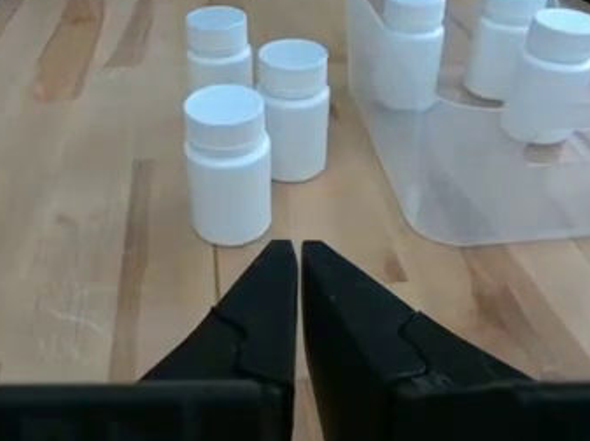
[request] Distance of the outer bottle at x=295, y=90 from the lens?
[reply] Roughly 0.29 m.
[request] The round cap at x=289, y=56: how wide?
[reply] Roughly 0.03 m.
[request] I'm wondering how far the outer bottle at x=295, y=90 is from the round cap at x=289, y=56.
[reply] Roughly 0.02 m.
